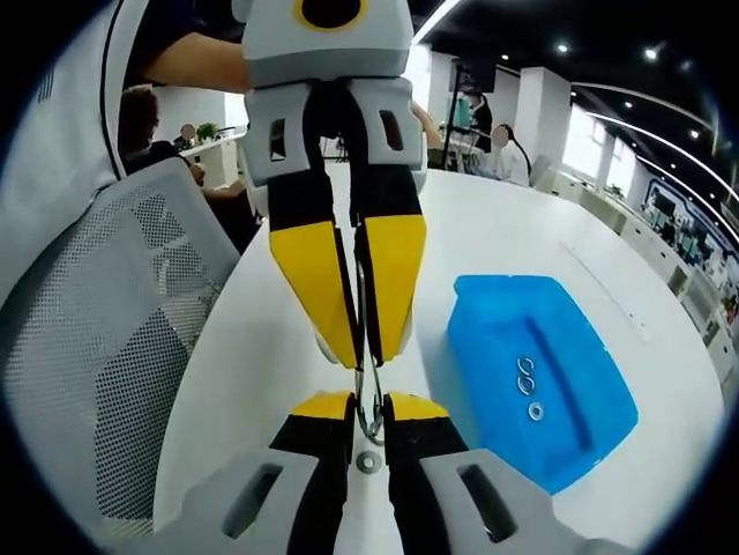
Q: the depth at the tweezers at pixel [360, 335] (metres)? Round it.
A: The camera is 0.08 metres from the tweezers at pixel [360, 335].
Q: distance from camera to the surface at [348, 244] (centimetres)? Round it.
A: Roughly 32 centimetres from the viewpoint.
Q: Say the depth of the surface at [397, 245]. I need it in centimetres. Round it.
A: Close to 8 centimetres.
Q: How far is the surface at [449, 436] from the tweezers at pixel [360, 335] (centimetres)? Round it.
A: ~5 centimetres
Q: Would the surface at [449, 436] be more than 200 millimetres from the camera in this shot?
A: No
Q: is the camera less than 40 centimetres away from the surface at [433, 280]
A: Yes
